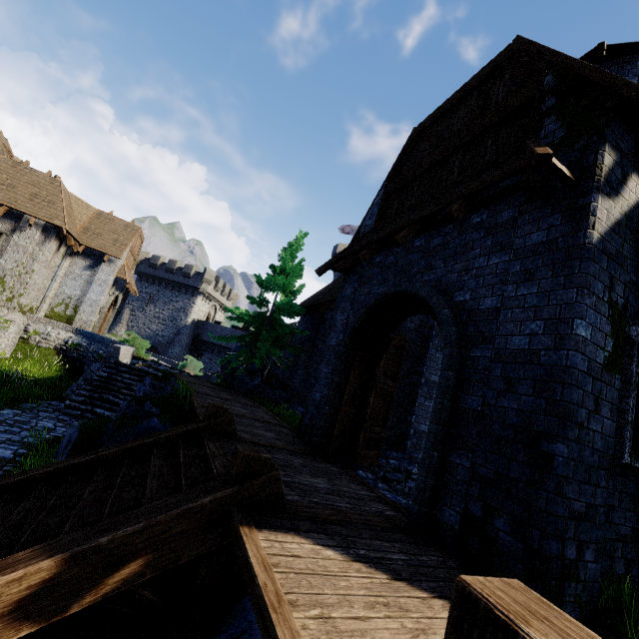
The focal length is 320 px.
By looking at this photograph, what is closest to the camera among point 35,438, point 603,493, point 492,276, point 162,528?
point 162,528

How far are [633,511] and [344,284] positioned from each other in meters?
7.13

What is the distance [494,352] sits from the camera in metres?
4.27

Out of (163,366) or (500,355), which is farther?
(163,366)

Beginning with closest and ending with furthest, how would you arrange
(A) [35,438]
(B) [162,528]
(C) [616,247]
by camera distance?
(B) [162,528]
(C) [616,247]
(A) [35,438]

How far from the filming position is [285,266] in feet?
56.2

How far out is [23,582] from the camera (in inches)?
103

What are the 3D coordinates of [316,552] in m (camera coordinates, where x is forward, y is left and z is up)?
(2.96, 0.03, -2.16)

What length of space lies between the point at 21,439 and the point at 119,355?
278 inches

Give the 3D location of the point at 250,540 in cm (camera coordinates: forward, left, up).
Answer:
(276, 60, -191)

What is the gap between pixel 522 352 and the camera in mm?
3936

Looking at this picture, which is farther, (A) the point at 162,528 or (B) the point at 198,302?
(B) the point at 198,302

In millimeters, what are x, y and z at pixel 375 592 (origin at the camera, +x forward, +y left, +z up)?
(2635, -465, -2252)

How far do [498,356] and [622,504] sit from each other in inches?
92.0

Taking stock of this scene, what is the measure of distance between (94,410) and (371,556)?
12.3 meters

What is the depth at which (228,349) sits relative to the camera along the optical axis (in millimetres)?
41875

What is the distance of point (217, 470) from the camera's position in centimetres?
428

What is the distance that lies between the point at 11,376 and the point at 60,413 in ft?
14.1

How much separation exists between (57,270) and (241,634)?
25.5 meters

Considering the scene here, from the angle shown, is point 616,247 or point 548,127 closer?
point 616,247

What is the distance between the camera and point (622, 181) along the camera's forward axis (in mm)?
4109

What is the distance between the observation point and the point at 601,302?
12.2ft

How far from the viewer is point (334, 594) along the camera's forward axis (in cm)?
244
